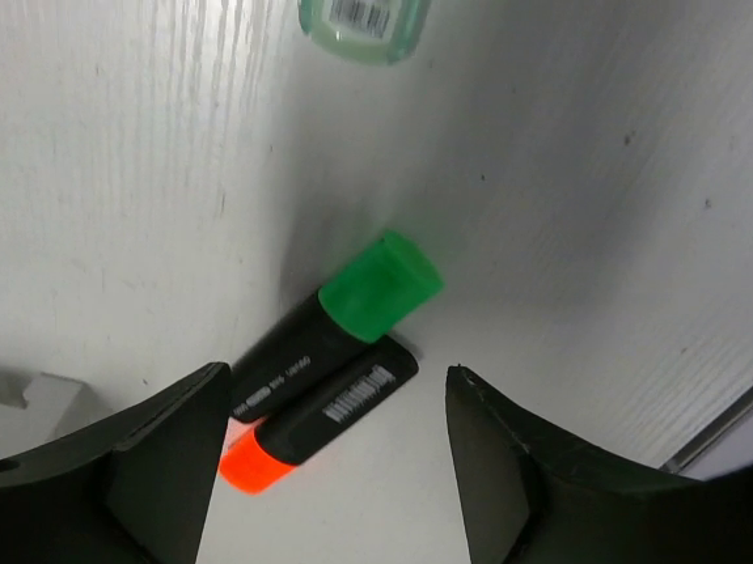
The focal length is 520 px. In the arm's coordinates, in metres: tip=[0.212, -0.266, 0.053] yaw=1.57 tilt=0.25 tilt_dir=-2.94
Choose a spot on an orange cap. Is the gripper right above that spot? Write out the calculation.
Orange cap: pixel (246, 465)
Spot straight below the gripper: (342, 325)
Offset right in the picture ≈ -0.043 m
Offset up in the picture ≈ -0.081 m
Picture right, in the arm's axes = (cos(yaw), sin(yaw)) = (cos(1.57), sin(1.57)) = (0.001, 1.000)
Picture up, in the arm's axes = (-sin(yaw), cos(yaw)) = (-1.000, 0.001)
Move = offset right × picture right + offset up × picture up = -0.043 × (0.001, 1.000) + (-0.081) × (-1.000, 0.001) = (0.081, -0.043) m
Goal = tip + move = (0.212, -0.266) + (0.081, -0.043) = (0.293, -0.309) m
Distance to move = √(0.081² + (-0.043)²) = 0.092 m
Lined up (within 0.02 m)? 0.092 ≥ 0.02, so no
